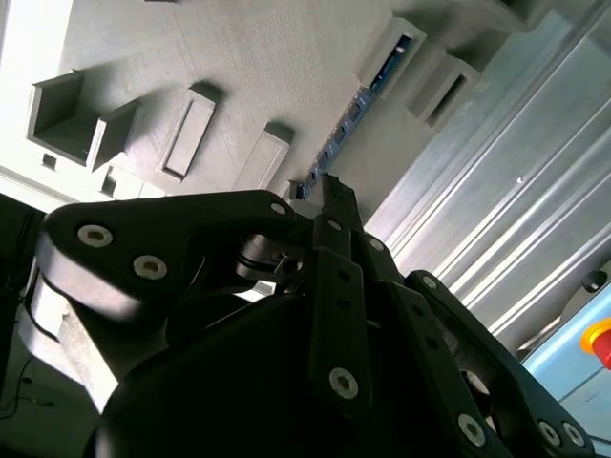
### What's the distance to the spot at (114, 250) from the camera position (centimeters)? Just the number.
7.5

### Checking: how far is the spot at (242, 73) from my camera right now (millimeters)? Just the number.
211

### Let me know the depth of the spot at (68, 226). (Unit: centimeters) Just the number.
7.5

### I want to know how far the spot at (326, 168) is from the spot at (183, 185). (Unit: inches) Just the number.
3.8

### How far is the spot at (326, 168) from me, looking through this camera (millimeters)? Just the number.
229

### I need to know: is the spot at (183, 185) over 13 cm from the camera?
yep

